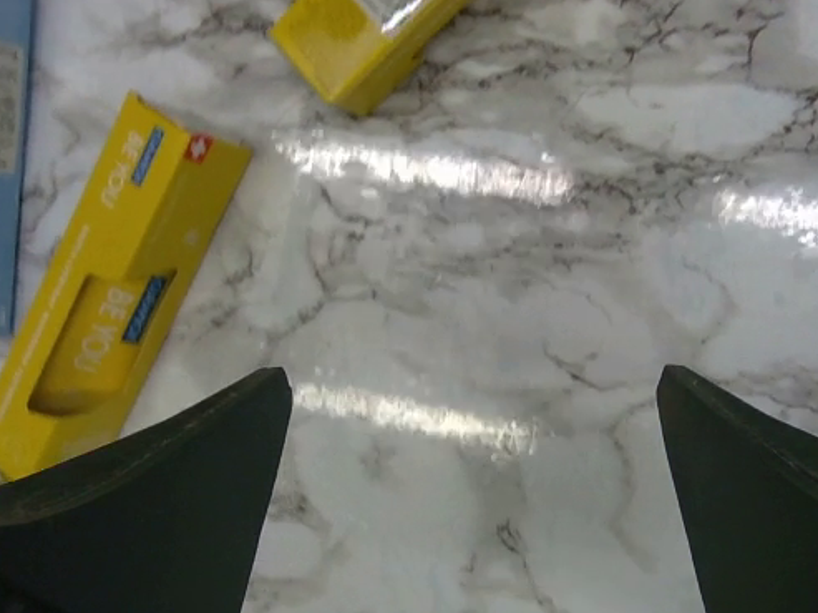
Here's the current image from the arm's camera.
What's the approach distance from the fingertips to the yellow Curaprox toothpaste carton seen at column 158, row 191 in metres? Use a full sentence.
Ignoring sideways offset, the yellow Curaprox toothpaste carton seen at column 158, row 191 is ahead of the fingertips along the gripper's pointing direction by 0.100 m.
